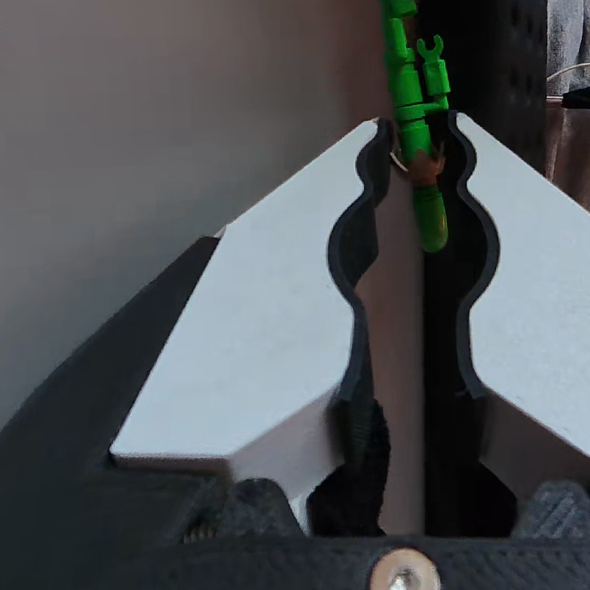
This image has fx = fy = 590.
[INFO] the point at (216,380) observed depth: 8.0 cm
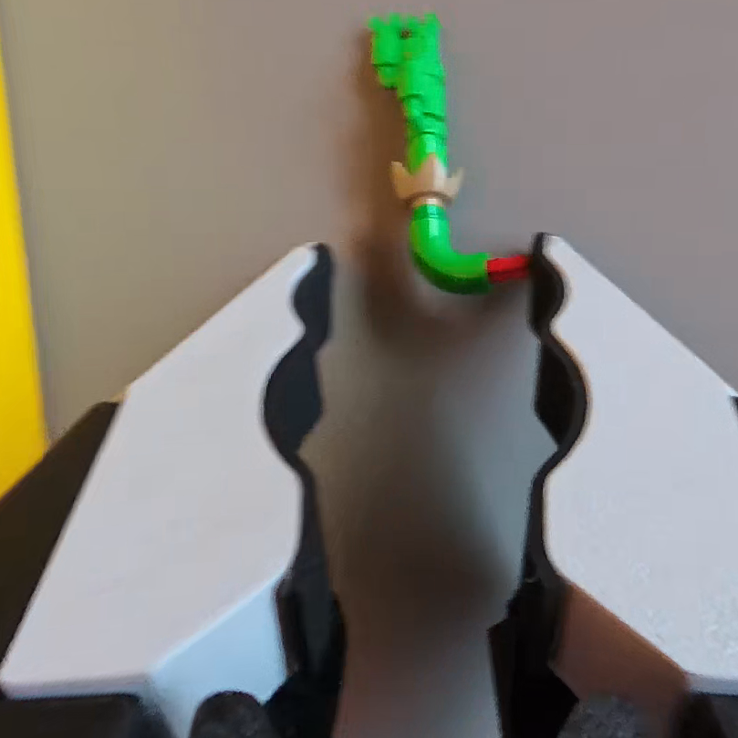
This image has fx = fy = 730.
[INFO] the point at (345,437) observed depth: 15.7 cm
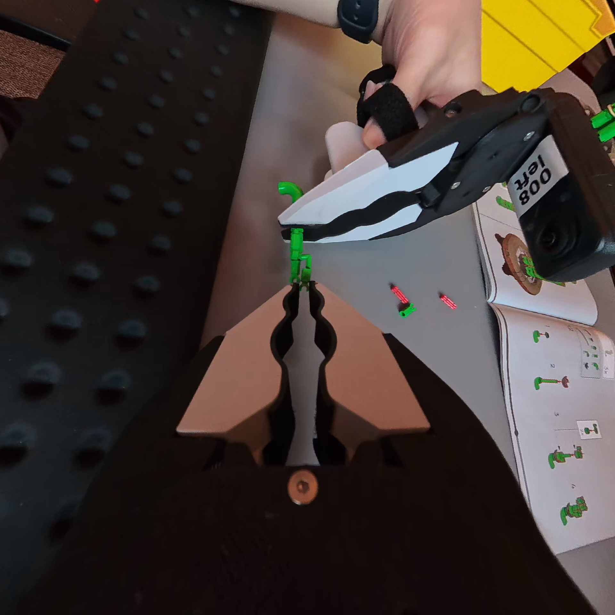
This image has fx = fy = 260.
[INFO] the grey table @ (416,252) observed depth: 22.4 cm
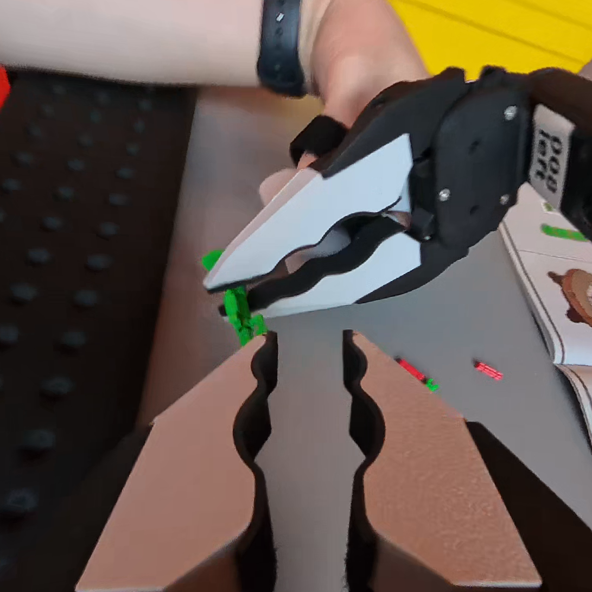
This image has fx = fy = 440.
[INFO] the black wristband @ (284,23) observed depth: 26.4 cm
